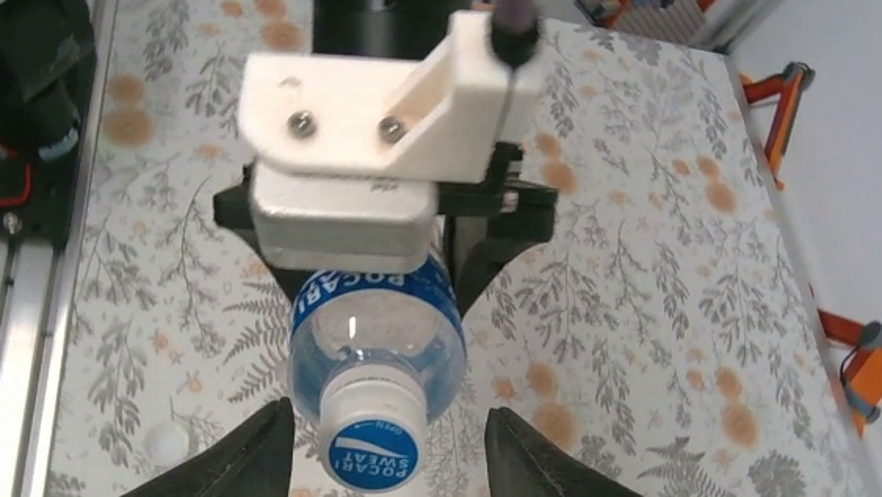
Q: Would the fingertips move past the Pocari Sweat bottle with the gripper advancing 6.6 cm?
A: Yep.
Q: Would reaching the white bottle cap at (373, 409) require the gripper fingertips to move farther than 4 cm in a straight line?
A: Nope.
